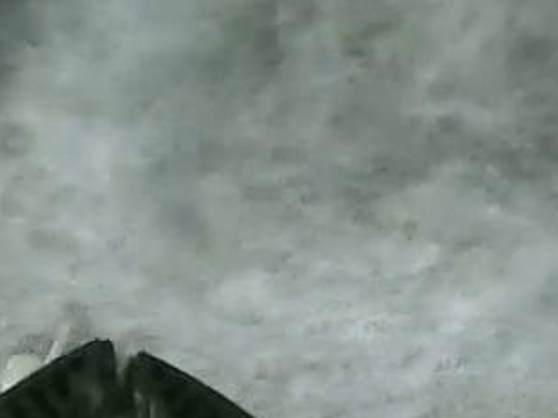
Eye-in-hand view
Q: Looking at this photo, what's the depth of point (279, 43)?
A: Around 10.9 cm
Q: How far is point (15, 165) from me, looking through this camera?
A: Around 11.9 cm
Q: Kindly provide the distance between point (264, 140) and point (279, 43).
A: Around 1.6 cm
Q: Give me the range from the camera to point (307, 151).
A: Around 12.2 cm
